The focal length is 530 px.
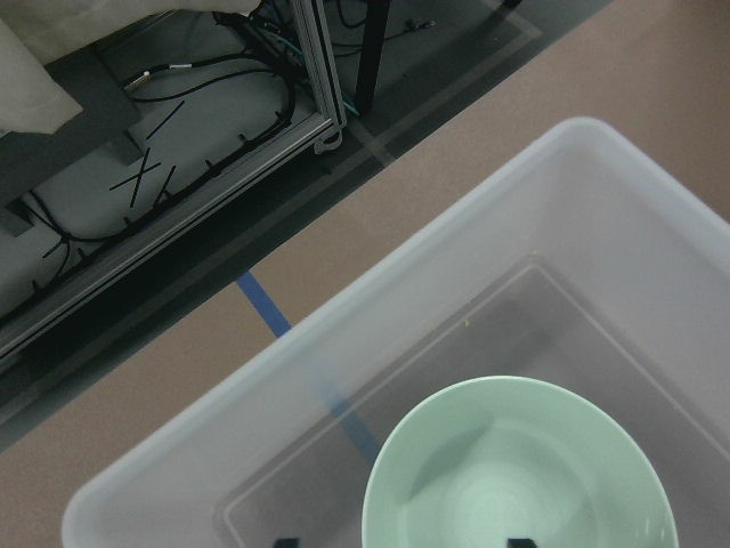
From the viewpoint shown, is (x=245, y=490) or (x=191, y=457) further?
(x=245, y=490)

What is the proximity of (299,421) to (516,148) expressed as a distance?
0.666 feet

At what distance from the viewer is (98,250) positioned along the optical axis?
1.130 m

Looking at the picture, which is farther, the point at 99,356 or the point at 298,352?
the point at 99,356

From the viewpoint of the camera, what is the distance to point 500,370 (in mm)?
274

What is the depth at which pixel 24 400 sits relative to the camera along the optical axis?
3.734 feet

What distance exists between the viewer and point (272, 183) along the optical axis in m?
1.290

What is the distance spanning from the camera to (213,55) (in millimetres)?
1304

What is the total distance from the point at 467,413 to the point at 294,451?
0.291 ft

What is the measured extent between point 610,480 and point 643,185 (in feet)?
0.422

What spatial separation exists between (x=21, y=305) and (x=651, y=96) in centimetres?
119.6

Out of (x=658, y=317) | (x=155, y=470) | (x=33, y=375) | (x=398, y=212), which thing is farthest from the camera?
(x=33, y=375)

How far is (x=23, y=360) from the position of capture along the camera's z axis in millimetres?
1172

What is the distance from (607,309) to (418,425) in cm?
11.9

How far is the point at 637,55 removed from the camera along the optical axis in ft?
1.113

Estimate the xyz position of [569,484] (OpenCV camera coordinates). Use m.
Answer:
(0.096, 0.098, 0.251)

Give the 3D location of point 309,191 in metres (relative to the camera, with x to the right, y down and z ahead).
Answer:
(-0.134, -0.206, 1.275)

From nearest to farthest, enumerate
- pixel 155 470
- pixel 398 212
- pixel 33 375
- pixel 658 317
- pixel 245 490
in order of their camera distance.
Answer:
pixel 155 470
pixel 658 317
pixel 245 490
pixel 398 212
pixel 33 375

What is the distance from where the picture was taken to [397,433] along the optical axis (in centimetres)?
22.2

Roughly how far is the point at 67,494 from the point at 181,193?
38.27 inches

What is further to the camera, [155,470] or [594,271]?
[594,271]

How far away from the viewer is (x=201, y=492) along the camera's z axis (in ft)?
0.780

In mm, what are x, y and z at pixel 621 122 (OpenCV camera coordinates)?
(155, -94, 322)
